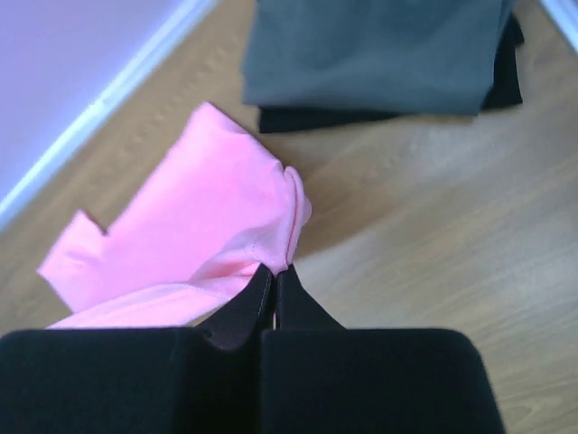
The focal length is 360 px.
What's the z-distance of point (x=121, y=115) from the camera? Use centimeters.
About 53.2 centimeters.

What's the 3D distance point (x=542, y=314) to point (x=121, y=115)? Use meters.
0.593 meters

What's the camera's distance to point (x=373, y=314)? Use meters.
Approximately 0.412 meters.

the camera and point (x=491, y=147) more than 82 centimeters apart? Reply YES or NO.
NO

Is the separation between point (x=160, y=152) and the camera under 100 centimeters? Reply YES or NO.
YES

